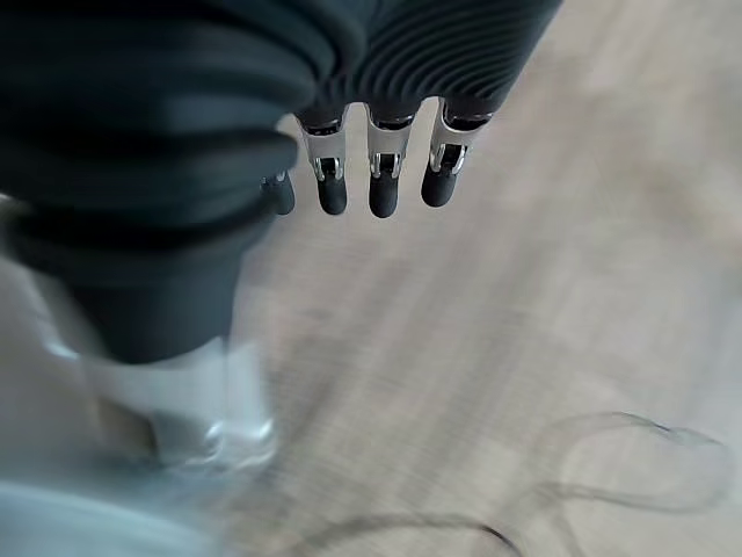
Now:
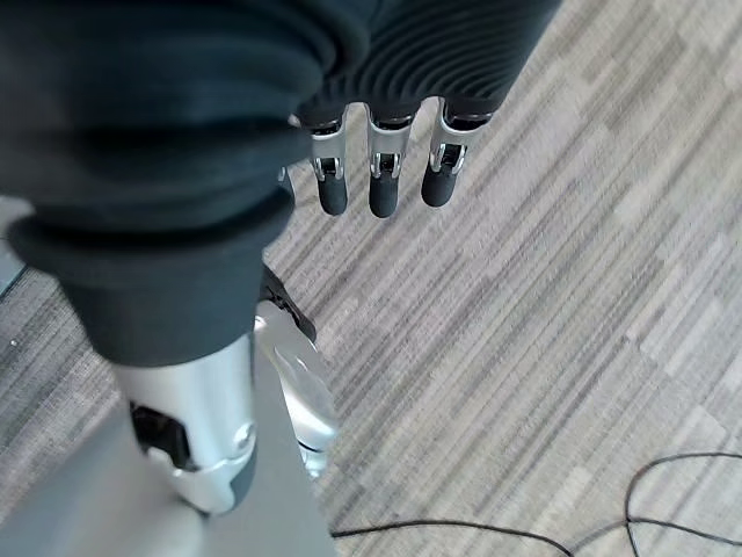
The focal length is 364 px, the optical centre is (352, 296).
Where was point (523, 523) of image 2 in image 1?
[461, 513]
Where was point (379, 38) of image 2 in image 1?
on the gripper
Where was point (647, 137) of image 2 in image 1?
[551, 129]
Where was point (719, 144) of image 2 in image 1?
[611, 139]
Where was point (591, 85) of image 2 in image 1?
hidden
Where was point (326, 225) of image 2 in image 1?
hidden
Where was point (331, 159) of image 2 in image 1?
on the gripper
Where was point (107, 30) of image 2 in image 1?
on the gripper
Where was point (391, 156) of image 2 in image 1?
on the gripper
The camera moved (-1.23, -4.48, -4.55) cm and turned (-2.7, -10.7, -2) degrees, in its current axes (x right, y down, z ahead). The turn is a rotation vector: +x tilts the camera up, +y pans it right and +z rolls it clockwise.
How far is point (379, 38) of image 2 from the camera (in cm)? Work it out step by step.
Same point in image 1: it moves with the camera, so can't triangulate
Depth by eye ≈ 8.1 cm
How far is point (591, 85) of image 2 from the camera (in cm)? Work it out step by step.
Same point in image 1: hidden, so can't triangulate
Depth by eye ≈ 58.1 cm
